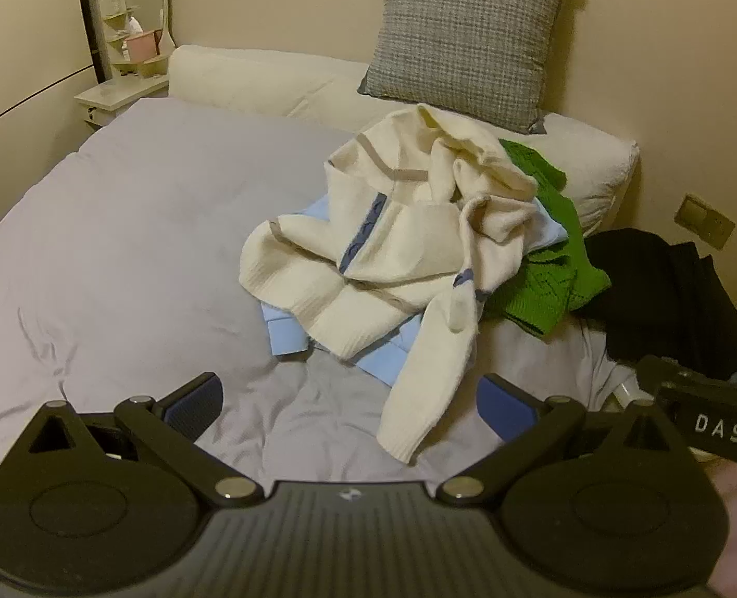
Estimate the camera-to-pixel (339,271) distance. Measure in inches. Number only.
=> 22.5
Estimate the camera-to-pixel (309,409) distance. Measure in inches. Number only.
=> 19.6
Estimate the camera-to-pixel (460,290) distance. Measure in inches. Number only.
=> 16.5
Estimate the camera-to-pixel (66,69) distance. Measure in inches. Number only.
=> 48.6
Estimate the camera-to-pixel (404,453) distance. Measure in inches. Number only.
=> 17.1
